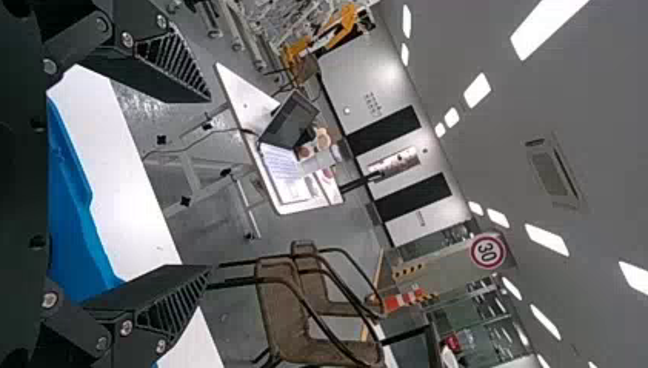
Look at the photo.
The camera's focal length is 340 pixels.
Query: How much distance separates the camera from pixel (428,273)?
Result: roughly 25.5ft
Query: How much distance separates the camera from pixel (310,173)?
Result: roughly 5.5ft
Query: How much distance separates the camera from pixel (604,85)?
Result: roughly 8.0ft
Query: How much distance separates the camera from pixel (282,116)?
Result: roughly 4.0ft
Query: How much distance separates the camera from pixel (527,173)?
Result: roughly 15.0ft
Query: How much distance separates the camera from pixel (607,42)?
Result: roughly 7.4ft
Query: Please verify whether the lens is less than 20ft from pixel (625,22). Yes or no?
Result: yes
